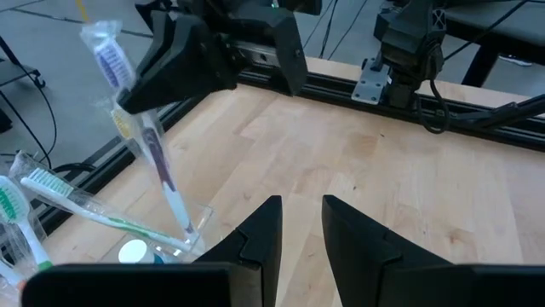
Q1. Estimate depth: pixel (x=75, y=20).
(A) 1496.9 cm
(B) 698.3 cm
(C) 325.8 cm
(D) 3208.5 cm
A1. (C)

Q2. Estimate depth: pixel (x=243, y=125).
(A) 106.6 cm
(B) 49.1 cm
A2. (B)

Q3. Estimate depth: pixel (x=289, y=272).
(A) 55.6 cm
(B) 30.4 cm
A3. (B)

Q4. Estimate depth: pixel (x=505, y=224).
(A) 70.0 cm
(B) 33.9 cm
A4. (B)

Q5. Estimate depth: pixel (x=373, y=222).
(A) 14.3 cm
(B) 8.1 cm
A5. (B)

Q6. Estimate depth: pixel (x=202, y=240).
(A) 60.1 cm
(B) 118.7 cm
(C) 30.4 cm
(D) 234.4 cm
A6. (C)

